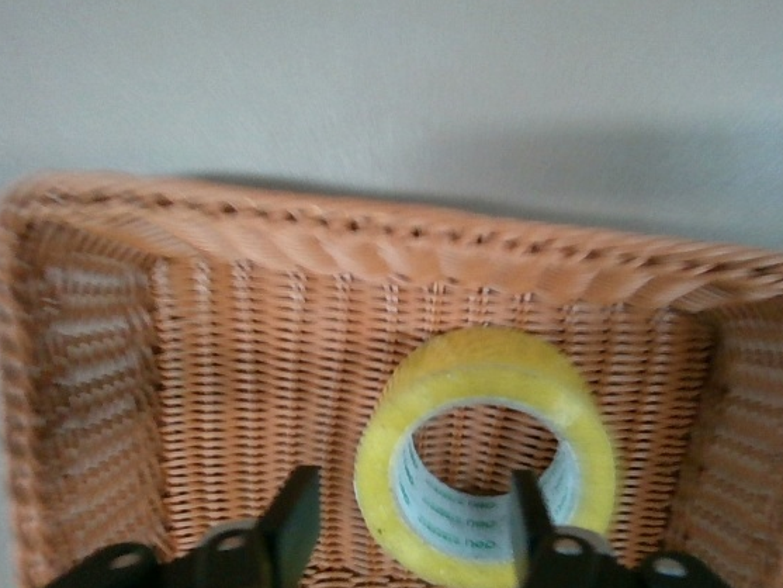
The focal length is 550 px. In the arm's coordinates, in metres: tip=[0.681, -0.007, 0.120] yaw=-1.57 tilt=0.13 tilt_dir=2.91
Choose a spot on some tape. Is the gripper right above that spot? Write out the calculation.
Tape: pixel (446, 533)
Going straight down, the gripper lands at: (427, 430)
Error right in the picture ≈ 0.006 m
Error up in the picture ≈ -0.057 m
Picture right, in the arm's axes = (cos(yaw), sin(yaw)) = (cos(-1.57), sin(-1.57)) = (0.001, -1.000)
Picture up, in the arm's axes = (-sin(yaw), cos(yaw)) = (1.000, 0.001)
Move = error right × picture right + error up × picture up = 0.006 × (0.001, -1.000) + (-0.057) × (1.000, 0.001) = (-0.057, -0.006) m
Target = tip + move = (0.681, -0.007) + (-0.057, -0.006) = (0.624, -0.013) m
Length of the move = √((-0.057)² + (-0.006)²) = 0.057 m
Lined up (within 0.02 m)? 0.057 ≥ 0.02, so no
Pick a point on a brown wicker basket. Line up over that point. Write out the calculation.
Brown wicker basket: pixel (205, 336)
Going straight down, the gripper lands at: (427, 430)
Error right in the picture ≈ -0.113 m
Error up in the picture ≈ 0.027 m
Picture right, in the arm's axes = (cos(yaw), sin(yaw)) = (cos(-1.57), sin(-1.57)) = (0.001, -1.000)
Picture up, in the arm's axes = (-sin(yaw), cos(yaw)) = (1.000, 0.001)
Move = error right × picture right + error up × picture up = -0.113 × (0.001, -1.000) + 0.027 × (1.000, 0.001) = (0.027, 0.113) m
Target = tip + move = (0.681, -0.007) + (0.027, 0.113) = (0.708, 0.106) m
Length of the move = √(0.027² + 0.113²) = 0.116 m
Lined up already (within 0.02 m)? 0.116 ≥ 0.02, so no
